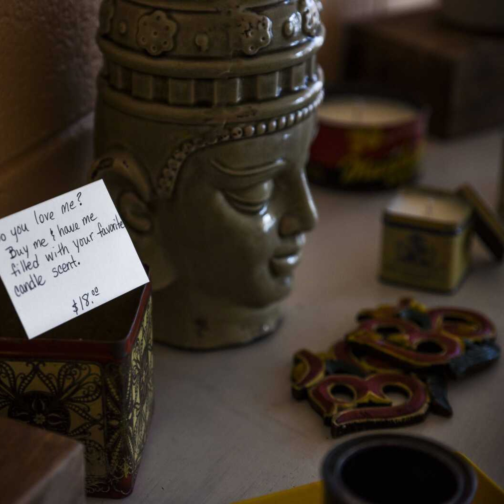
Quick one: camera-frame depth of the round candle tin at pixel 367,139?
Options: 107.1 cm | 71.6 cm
107.1 cm
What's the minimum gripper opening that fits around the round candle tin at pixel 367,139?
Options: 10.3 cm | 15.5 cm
10.3 cm
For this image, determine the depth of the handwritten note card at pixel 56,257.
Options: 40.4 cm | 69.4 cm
69.4 cm
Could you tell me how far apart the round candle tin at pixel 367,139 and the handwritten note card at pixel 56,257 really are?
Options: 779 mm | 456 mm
456 mm
